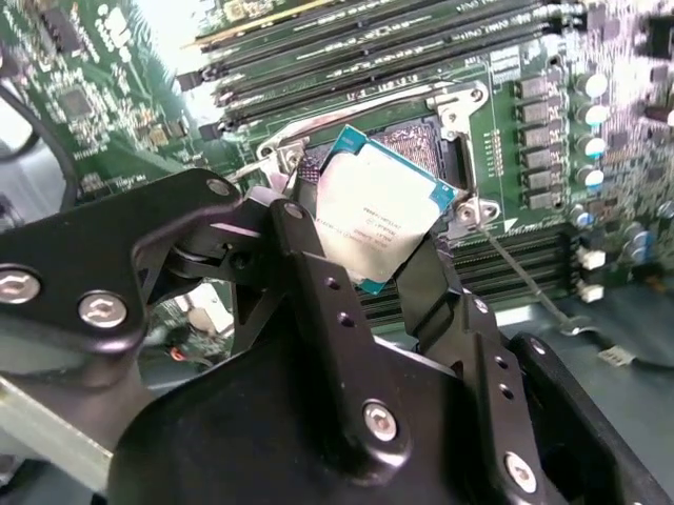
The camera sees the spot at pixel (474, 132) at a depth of 18.3 cm.
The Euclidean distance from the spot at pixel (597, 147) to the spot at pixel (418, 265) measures 10.0 cm.
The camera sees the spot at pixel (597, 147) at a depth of 17.6 cm.
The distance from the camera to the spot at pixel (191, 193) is 9.7 cm.
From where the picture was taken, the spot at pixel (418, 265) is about 14.7 cm away.
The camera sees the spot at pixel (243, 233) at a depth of 10.3 cm.
